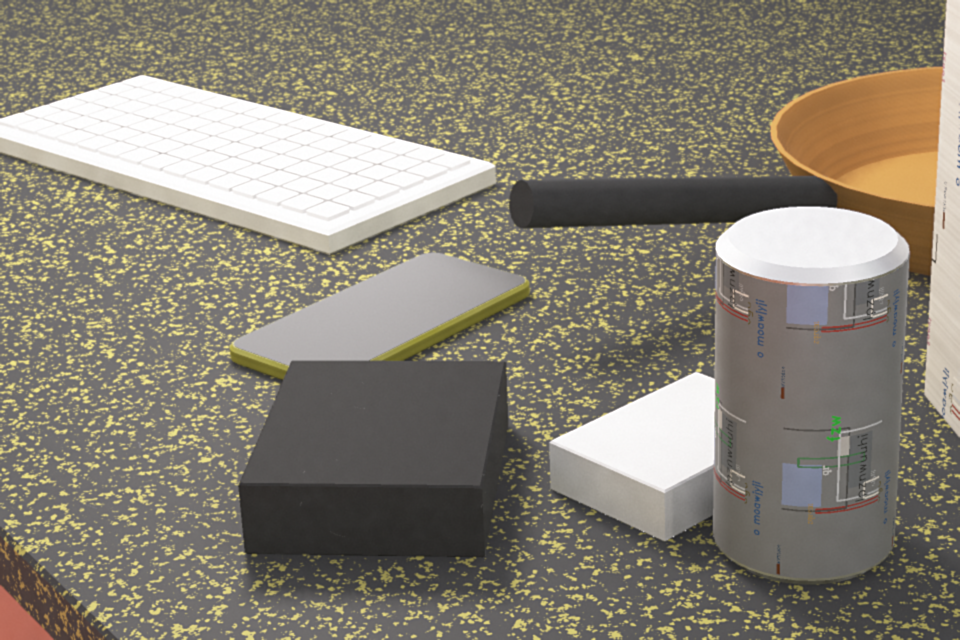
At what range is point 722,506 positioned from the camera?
718 millimetres

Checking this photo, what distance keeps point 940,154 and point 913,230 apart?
0.150 metres

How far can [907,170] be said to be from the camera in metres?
1.095

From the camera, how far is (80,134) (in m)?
1.168

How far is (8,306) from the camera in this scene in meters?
0.976

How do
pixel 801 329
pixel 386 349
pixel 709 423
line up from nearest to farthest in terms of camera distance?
pixel 801 329 < pixel 709 423 < pixel 386 349

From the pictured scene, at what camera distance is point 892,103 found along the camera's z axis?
3.675 feet

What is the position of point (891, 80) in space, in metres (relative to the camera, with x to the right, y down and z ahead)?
(0.232, -0.135, 1.122)

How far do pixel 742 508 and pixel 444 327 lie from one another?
243 millimetres

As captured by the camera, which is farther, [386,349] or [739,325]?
[386,349]

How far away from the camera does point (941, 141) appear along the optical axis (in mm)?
798

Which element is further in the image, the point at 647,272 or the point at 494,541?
the point at 647,272

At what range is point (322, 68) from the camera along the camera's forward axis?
1.335 m

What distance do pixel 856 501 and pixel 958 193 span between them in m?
0.155

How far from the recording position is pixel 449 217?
1.066 m

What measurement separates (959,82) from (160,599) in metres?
0.362

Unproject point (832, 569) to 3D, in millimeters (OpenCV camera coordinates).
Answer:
(125, 88, 704)
